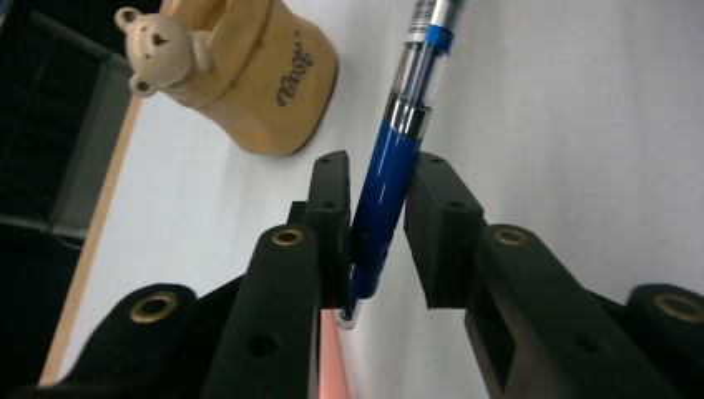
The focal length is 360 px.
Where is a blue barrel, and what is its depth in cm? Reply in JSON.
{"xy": [391, 157], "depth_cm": 9.5}
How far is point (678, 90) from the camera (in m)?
0.119
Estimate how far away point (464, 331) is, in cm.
13.9
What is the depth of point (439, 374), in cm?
14.0
